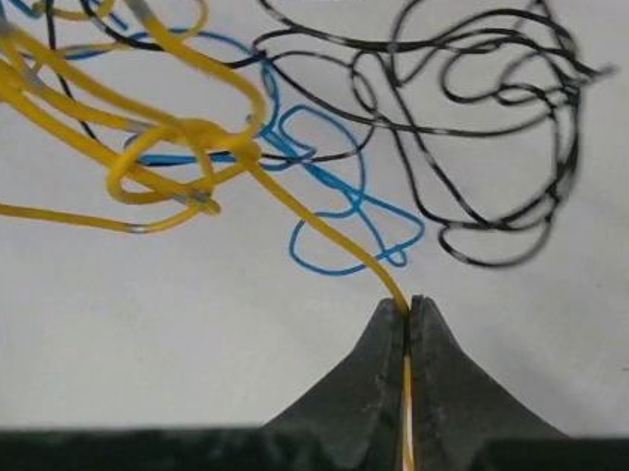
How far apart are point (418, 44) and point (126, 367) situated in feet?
0.66

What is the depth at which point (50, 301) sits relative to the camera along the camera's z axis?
1.132 feet

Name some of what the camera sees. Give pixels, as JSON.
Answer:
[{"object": "single yellow wire", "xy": [325, 236]}]

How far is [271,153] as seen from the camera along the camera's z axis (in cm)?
31.3

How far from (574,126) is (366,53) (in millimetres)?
107

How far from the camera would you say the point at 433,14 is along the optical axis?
298 millimetres

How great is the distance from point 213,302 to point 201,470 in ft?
0.89

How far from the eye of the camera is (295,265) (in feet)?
0.95

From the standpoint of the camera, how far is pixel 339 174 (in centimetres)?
29.3

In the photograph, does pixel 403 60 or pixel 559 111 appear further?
pixel 403 60

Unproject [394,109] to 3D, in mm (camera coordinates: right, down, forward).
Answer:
(37, -57, 291)

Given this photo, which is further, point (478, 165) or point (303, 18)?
point (303, 18)

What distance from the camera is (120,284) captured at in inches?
12.93

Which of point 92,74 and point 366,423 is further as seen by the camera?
point 92,74

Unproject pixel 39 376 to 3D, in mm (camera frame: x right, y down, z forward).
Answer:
(-130, 68, 333)

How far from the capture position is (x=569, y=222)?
0.789 feet

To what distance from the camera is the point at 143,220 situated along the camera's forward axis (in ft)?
1.10

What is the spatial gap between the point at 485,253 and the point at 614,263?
5.0 cm
